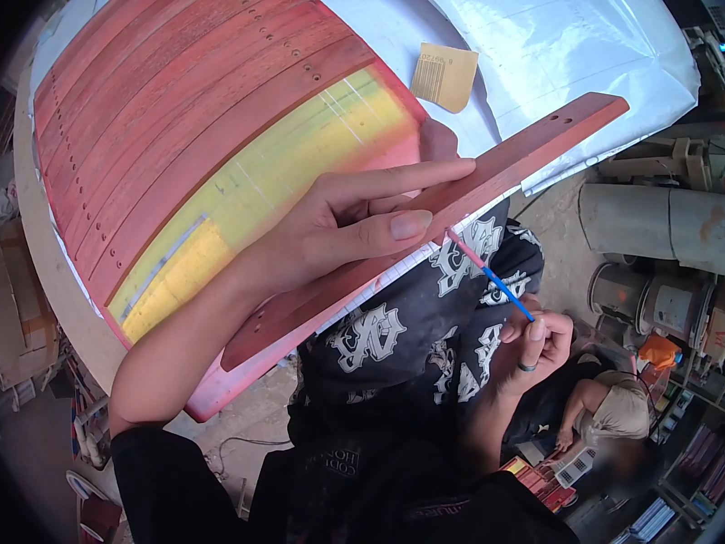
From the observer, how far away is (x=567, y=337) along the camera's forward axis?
0.670 feet

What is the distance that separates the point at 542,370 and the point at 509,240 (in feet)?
1.161

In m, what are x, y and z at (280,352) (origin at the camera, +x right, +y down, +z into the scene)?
(-0.079, 0.076, 0.249)

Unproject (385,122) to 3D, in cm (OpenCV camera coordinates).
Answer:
(1.9, -13.6, 22.8)

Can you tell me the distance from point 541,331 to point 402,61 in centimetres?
29.3

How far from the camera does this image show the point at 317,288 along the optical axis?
0.174 meters

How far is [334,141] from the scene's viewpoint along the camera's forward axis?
0.740 ft

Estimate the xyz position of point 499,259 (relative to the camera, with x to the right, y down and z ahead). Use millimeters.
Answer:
(265, -23, 495)

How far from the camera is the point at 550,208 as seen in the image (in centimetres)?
103.8

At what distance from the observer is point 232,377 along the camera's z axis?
245 mm

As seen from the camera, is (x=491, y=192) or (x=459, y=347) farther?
(x=459, y=347)

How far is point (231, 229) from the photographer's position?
0.225 m

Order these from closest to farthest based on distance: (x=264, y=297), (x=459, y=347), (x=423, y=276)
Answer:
(x=264, y=297), (x=423, y=276), (x=459, y=347)

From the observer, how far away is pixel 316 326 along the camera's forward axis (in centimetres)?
25.3

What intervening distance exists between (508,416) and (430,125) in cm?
34.3

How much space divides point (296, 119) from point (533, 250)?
501mm

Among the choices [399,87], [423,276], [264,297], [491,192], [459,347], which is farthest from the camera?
[459,347]

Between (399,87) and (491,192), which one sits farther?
(399,87)

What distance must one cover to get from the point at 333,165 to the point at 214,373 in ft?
0.760

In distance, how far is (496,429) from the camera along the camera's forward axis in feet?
0.960

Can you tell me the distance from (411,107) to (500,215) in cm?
18.2

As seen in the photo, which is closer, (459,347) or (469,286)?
(469,286)

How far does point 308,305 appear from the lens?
17.6 centimetres
